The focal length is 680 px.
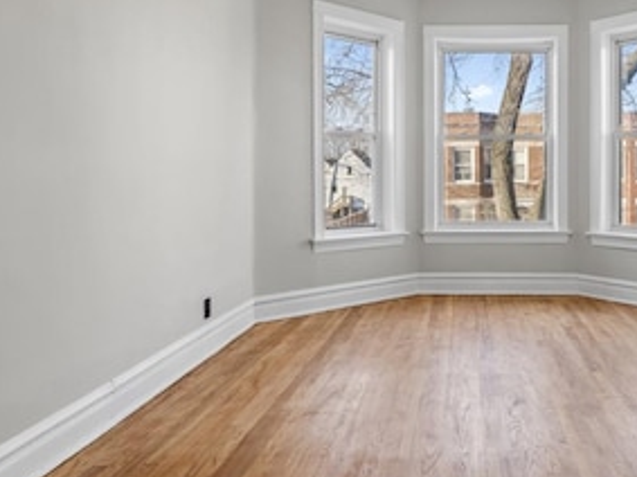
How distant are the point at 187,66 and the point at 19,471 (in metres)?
2.09

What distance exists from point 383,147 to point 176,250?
2.40 metres

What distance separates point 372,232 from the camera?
5.43 metres

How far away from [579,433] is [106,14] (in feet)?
8.21

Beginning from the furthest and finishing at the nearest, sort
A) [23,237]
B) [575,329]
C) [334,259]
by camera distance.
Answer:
[334,259] > [575,329] > [23,237]

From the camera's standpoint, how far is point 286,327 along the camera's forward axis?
469 cm

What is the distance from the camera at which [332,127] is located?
5.32 m

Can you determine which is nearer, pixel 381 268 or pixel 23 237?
pixel 23 237

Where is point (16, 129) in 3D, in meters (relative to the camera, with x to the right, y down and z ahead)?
(-0.93, -0.36, 2.42)

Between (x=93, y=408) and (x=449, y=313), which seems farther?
(x=449, y=313)

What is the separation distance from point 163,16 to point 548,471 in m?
2.66

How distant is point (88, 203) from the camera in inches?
112

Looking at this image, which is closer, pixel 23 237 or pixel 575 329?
pixel 23 237

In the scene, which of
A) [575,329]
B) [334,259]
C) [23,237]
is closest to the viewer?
[23,237]

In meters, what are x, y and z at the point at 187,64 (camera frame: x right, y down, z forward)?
(-0.65, -0.92, 3.75)

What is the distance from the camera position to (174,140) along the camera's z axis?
3.60 m

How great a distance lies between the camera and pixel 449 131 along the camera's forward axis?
5.67 meters

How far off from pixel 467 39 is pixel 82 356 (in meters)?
3.98

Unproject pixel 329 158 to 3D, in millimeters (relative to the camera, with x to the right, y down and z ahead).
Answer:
(114, -621, 5313)

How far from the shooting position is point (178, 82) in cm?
364

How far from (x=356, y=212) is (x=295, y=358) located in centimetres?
187

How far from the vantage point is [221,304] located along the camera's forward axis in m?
4.30

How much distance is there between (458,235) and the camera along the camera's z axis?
5.62 meters
